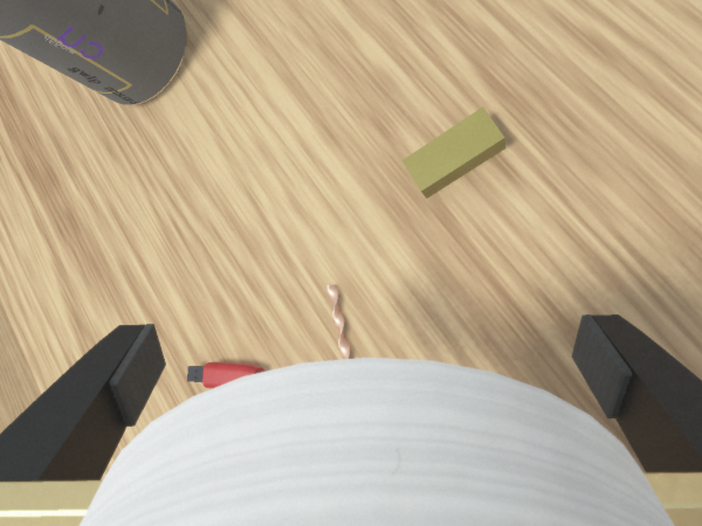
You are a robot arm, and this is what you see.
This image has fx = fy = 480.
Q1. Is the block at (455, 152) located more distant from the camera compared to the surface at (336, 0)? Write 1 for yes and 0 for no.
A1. 0

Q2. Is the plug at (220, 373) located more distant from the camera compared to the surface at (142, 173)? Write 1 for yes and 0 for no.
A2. 0

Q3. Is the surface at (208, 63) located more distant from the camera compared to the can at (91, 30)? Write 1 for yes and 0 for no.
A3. 1

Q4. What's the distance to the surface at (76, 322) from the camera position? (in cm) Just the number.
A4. 30.3

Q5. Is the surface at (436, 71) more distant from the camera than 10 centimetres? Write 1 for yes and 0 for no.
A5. 1

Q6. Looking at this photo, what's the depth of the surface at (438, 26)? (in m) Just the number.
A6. 0.243

